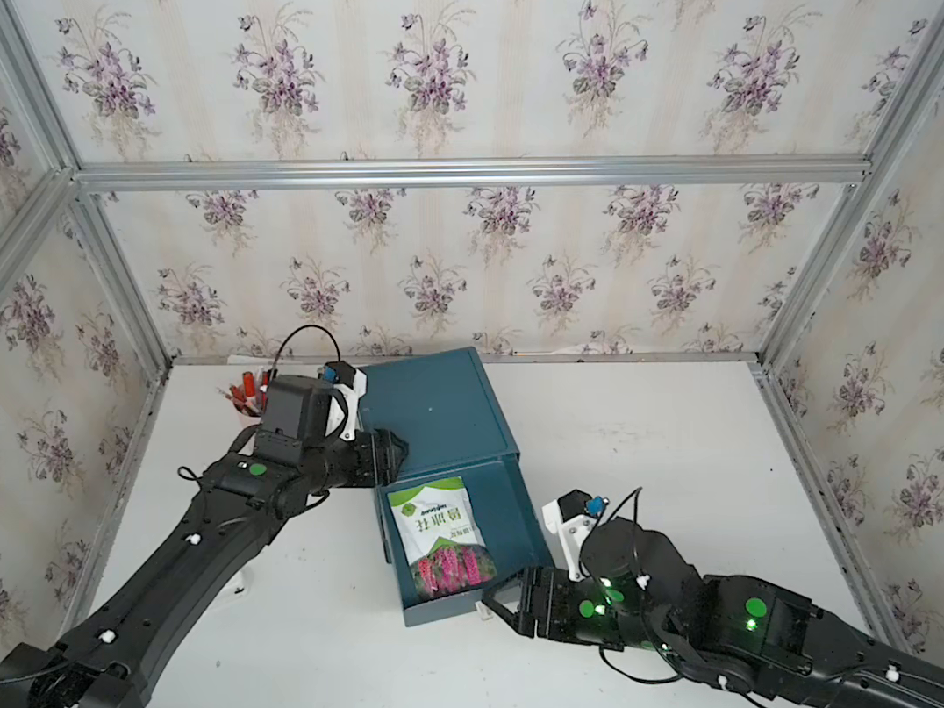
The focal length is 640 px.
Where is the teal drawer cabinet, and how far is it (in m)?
(447, 411), 0.861 m
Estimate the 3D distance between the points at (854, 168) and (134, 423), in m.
1.263
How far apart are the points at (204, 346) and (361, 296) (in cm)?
33.0
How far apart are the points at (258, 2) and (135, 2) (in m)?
0.151
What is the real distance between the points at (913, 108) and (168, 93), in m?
1.027
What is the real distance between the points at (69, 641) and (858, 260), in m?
1.174
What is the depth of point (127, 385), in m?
1.154
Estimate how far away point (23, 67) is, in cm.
82.1
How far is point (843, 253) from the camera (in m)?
1.059
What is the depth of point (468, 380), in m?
0.905
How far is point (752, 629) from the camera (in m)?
0.484
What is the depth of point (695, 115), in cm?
93.4
